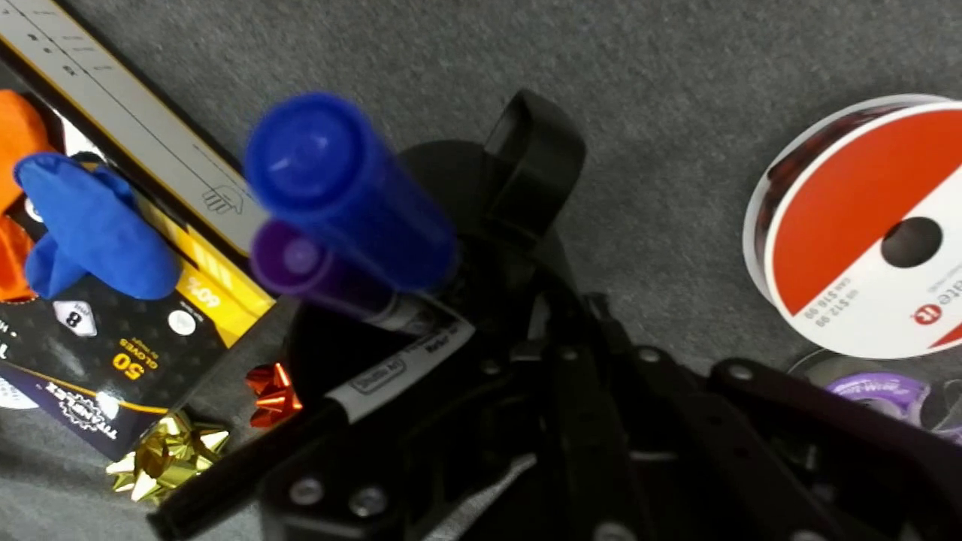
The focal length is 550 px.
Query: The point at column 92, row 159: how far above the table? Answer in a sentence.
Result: Relative to the table, the height of the point at column 92, row 159 is 0.06 m.
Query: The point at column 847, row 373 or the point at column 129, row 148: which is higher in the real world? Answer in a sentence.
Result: Of the point at column 847, row 373 and the point at column 129, row 148, the point at column 129, row 148 is higher.
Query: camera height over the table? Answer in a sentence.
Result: The lens's height over the table is 0.23 m.
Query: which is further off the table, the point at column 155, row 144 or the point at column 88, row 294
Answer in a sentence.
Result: Of the point at column 155, row 144 and the point at column 88, row 294, the point at column 88, row 294 is higher.
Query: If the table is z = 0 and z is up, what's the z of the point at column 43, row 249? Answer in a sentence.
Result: Relative to the table, the height of the point at column 43, row 249 is 0.07 m.
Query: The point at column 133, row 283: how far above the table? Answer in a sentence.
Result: Measured up from the table, the point at column 133, row 283 is at 0.07 m.
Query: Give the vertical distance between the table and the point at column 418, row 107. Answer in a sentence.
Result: Measured up from the table, the point at column 418, row 107 is at 0.00 m.
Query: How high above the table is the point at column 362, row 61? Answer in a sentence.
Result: The point at column 362, row 61 is 0.00 m above the table.
